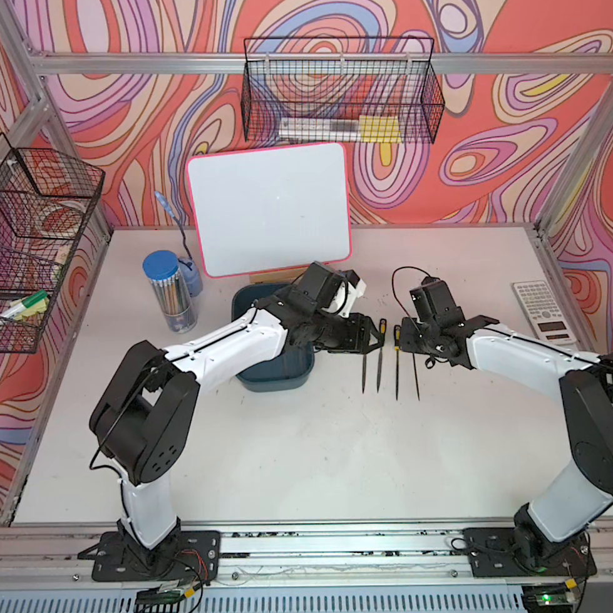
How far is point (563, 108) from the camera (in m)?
1.01
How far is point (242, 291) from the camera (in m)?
1.01
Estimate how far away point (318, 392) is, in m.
0.94
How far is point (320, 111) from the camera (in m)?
1.02
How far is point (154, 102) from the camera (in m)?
0.99
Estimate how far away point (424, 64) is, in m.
0.90
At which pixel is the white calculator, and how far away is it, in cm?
(536, 298), 106.4 cm
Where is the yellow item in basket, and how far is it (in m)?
(369, 125), 0.923 m
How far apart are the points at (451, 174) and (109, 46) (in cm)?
81.5
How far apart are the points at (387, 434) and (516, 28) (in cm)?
82.2
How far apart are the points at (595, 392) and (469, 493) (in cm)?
43.0
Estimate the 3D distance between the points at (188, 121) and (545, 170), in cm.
86.6
